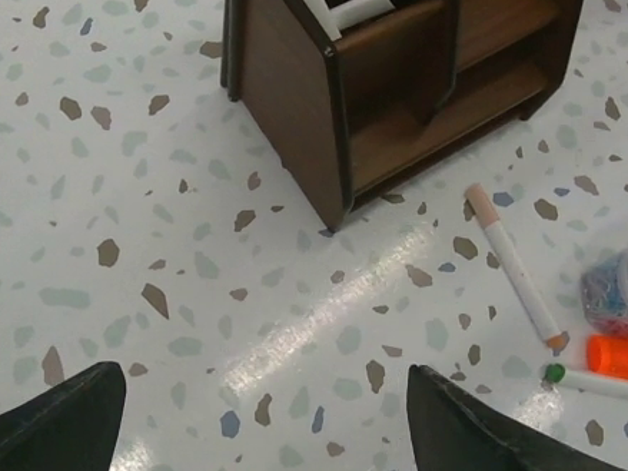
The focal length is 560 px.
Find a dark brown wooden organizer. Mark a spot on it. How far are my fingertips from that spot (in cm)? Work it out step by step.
Where the fingertips would meet: at (262, 376), depth: about 14.8 cm
Dark brown wooden organizer: at (339, 106), depth: about 28.5 cm
Forward = object depth - fingertip depth = 28.5 - 14.8 = 13.7 cm
Right of the fingertips: about 3.2 cm
Down from the fingertips: about -11.5 cm
Total distance = sqrt(forward^2 + right^2 + down^2) = sqrt(13.7^2 + 3.2^2 + (-11.5)^2) = 18.2 cm
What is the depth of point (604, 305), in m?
0.360
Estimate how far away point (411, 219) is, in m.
0.389
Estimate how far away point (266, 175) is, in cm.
38.8
